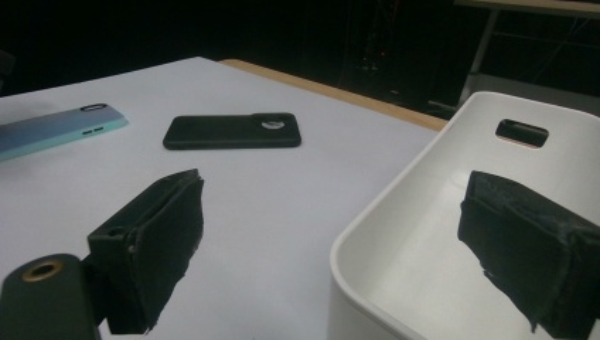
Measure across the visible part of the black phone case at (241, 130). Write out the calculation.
True span: about 15.9 cm
Endpoints: (167, 132), (297, 130)
Span in pixels = sqrt((297 - 167)^2 + (132 - 130)^2) = 130 px
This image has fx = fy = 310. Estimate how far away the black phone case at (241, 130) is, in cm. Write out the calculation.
Depth = focal length * true span / span in pixels = 310 * 15.9 / 130 = 37.9 cm
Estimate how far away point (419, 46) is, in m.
1.689
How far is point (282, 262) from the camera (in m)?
0.233
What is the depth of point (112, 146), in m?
0.360
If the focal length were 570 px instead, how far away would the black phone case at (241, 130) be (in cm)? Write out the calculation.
Depth = focal length * true span / span in pixels = 570 * 15.9 / 130 = 69.7 cm
